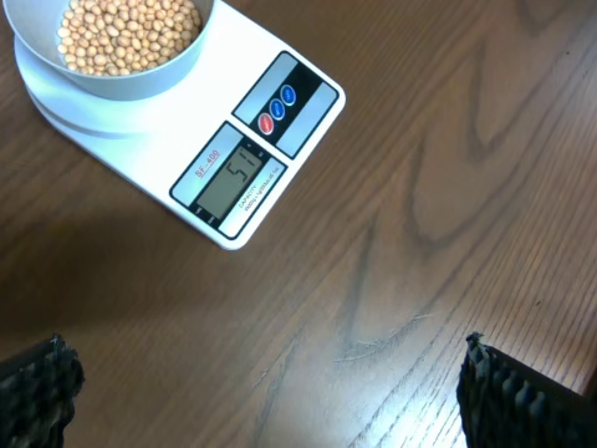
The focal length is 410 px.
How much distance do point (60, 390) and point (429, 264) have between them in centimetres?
26.8

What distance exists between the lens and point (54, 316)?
25.4cm

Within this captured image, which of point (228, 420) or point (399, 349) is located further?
point (399, 349)

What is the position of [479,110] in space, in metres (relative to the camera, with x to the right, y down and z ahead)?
(0.151, -0.096, 0.348)

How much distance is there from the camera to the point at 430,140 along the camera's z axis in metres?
0.333

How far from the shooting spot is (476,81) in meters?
0.354

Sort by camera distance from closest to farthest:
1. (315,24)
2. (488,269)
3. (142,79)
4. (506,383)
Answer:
1. (506,383)
2. (142,79)
3. (488,269)
4. (315,24)

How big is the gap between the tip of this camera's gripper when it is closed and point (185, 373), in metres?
0.191

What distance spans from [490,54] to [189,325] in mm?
339

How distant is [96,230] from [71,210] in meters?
0.023

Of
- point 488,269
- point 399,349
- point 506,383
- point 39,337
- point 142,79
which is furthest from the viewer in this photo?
point 488,269

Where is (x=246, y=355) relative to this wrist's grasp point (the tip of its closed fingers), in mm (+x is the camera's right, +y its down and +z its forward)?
(-28, 55, 176)

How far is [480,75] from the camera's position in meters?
0.356

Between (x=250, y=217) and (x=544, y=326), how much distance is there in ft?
0.772

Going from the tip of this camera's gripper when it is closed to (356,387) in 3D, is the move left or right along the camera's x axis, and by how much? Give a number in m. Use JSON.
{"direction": "right", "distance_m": 0.046}

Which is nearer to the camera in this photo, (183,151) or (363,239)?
(183,151)

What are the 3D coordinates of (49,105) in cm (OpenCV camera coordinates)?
(-15.7, -7.5, 24.3)

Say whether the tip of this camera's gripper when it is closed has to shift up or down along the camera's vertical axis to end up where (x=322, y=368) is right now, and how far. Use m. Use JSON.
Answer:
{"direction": "down", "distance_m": 0.065}

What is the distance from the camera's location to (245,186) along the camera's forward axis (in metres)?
0.279

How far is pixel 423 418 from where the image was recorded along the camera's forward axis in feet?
0.926

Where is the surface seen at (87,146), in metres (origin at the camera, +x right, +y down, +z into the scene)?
(-0.140, -0.052, 0.259)

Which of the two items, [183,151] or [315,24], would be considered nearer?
[183,151]

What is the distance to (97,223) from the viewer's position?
272 mm

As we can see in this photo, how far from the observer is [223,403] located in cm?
26.1

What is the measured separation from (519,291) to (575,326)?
5.0 centimetres

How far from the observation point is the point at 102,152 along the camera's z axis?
0.260 metres

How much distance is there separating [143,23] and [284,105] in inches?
4.24
